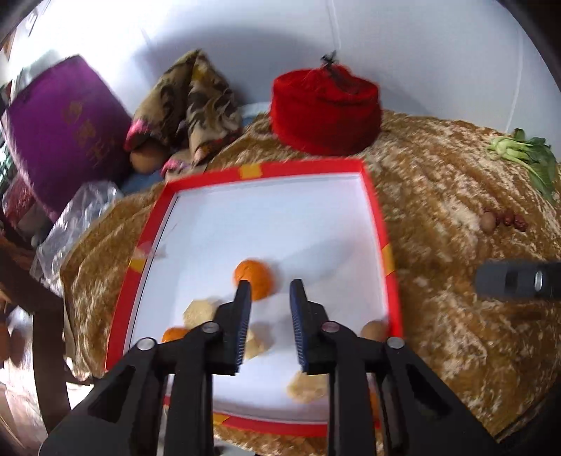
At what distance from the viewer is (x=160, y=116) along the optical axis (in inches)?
9.88

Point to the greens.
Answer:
(526, 158)

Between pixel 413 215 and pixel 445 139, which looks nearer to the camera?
pixel 413 215

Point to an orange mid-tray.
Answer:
(253, 283)

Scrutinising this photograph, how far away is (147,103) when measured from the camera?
0.228 metres

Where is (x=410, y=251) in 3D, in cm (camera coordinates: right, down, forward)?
(13.6, 2.1, 17.7)

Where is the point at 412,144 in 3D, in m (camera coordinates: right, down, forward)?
(0.207, -0.124, 0.246)

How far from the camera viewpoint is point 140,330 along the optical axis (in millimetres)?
181

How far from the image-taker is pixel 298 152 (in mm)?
288

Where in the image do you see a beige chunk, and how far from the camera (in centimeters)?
(258, 342), 14.8 centimeters

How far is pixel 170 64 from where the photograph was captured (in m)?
0.338

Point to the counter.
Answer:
(456, 316)

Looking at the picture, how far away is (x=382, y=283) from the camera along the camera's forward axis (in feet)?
0.534

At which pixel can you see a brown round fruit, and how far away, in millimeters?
(373, 330), 133 millimeters

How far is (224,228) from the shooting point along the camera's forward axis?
236mm

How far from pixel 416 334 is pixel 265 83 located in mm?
450

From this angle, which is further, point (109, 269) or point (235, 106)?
point (235, 106)

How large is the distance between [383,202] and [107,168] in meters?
0.454

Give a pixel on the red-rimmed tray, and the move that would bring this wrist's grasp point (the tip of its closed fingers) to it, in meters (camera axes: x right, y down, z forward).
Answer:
[378, 218], offset (0.098, -0.045, 0.048)

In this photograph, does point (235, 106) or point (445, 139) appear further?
point (235, 106)

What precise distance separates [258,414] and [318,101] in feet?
1.053

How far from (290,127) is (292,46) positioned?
0.596 feet

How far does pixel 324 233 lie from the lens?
0.676ft
